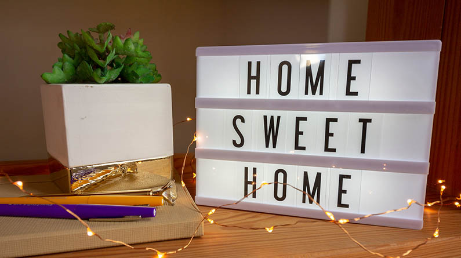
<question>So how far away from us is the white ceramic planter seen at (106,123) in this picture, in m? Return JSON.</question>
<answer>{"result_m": 0.334}</answer>
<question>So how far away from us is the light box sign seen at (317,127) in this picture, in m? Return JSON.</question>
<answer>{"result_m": 0.333}</answer>
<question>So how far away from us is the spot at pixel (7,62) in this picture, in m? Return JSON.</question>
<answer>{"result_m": 0.443}</answer>
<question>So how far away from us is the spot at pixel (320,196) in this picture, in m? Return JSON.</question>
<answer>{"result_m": 0.338}</answer>
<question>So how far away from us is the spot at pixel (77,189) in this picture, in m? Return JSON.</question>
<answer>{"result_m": 0.336}</answer>
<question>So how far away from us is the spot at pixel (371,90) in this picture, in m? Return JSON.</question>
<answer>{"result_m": 0.321}</answer>
